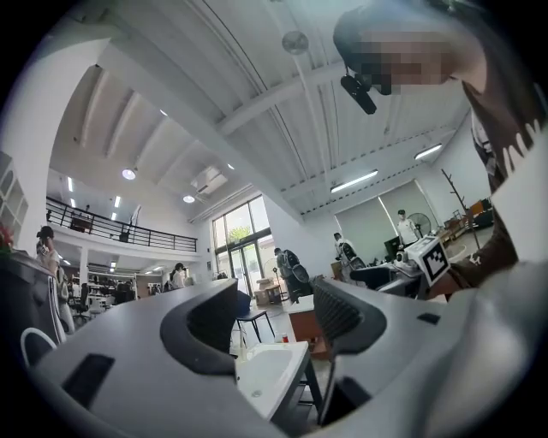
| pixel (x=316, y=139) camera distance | 176.9 centimeters |
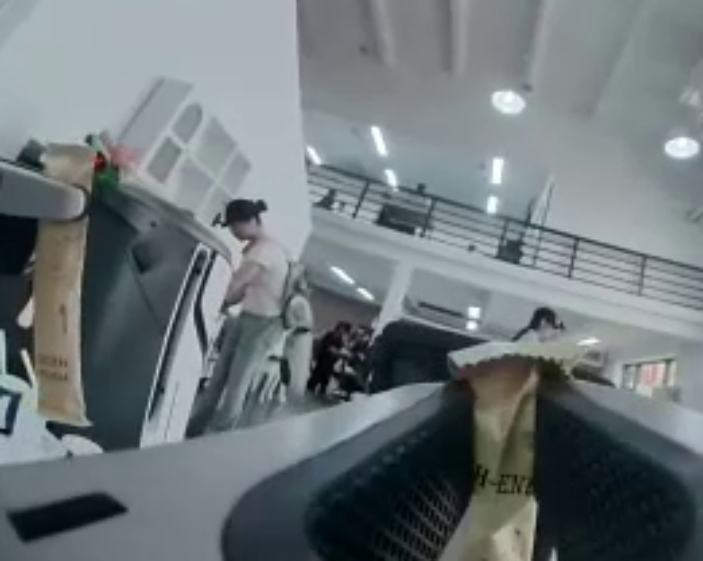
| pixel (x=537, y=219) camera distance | 612.0 centimeters |
